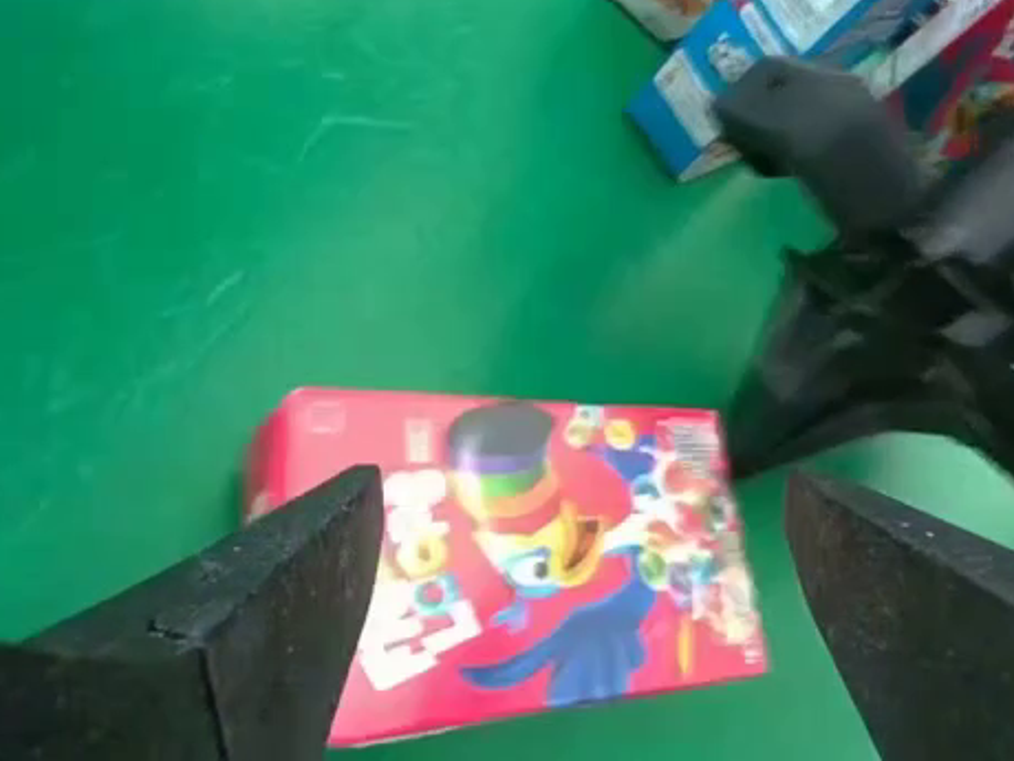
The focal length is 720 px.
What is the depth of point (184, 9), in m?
0.231
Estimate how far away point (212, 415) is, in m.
0.188
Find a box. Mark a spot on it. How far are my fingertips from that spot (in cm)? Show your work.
Where the fingertips would meet: pixel (588, 496), depth ~ 11.0 cm
Box: pixel (567, 594), depth ~ 16.2 cm
Ahead = object depth - fingertip depth = 16.2 - 11.0 = 5.2 cm
Right of the fingertips ~ 0.0 cm
Down from the fingertips ~ 3.2 cm
Straight-line distance = sqrt(ahead**2 + right**2 + down**2) = sqrt(5.2**2 + 0.0**2 + 3.2**2) = 6.1 cm
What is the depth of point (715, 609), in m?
0.178
